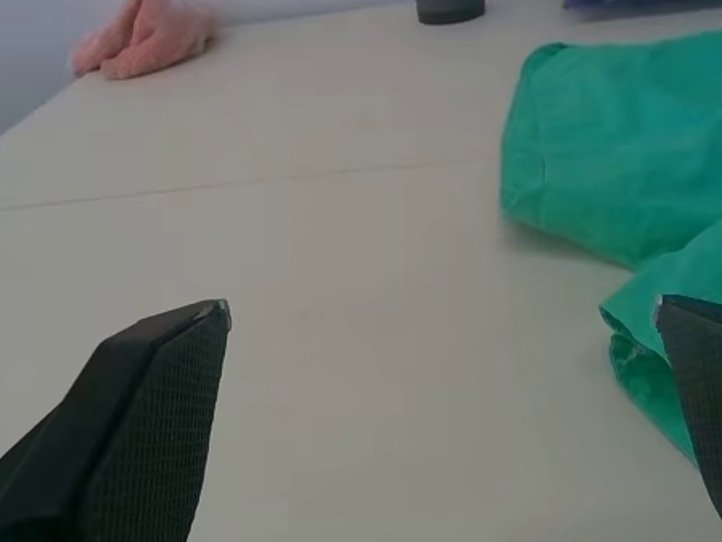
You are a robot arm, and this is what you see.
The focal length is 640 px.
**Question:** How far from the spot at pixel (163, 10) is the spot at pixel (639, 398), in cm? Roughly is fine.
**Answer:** roughly 57cm

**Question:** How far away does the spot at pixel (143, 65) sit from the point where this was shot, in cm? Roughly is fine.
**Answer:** roughly 60cm

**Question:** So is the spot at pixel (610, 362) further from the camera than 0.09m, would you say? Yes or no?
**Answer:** yes

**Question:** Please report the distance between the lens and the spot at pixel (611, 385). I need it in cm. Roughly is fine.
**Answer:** roughly 19cm

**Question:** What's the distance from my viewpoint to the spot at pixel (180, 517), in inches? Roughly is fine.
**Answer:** roughly 3in

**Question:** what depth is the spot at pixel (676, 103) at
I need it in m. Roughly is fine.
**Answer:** roughly 0.30m

